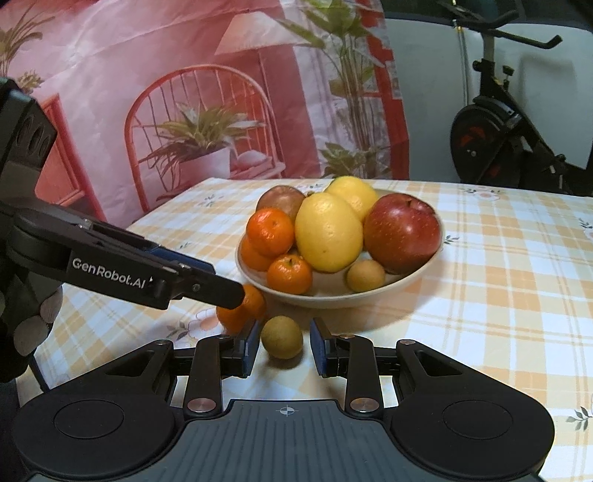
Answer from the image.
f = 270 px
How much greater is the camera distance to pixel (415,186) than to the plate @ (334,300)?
19.1 centimetres.
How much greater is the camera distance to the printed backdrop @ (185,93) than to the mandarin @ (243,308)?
39.5 centimetres.
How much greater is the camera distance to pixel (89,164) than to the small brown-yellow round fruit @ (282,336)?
41.7 centimetres.
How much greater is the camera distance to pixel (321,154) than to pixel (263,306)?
61.0 centimetres.
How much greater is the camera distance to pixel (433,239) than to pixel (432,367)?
10.2 centimetres.
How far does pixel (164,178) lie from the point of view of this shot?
67.1 centimetres.
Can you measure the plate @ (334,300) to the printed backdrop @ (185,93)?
67.4 centimetres.
